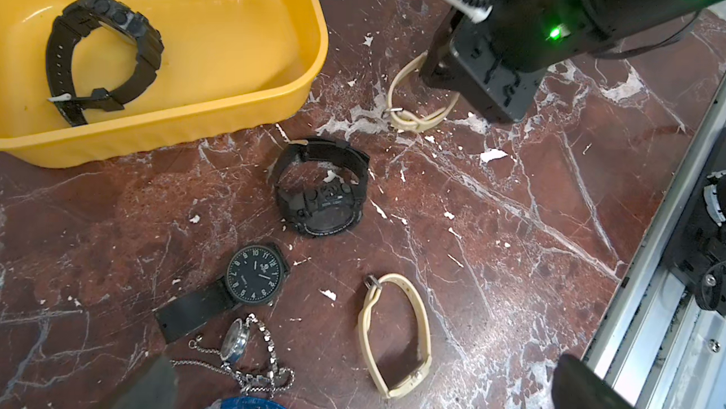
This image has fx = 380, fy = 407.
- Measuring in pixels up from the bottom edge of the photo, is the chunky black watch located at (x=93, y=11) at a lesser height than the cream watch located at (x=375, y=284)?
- No.
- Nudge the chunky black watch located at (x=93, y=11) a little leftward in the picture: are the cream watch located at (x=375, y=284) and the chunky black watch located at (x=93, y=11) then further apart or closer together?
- Further apart.
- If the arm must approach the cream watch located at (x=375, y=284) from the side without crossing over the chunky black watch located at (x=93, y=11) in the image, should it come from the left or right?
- Right.
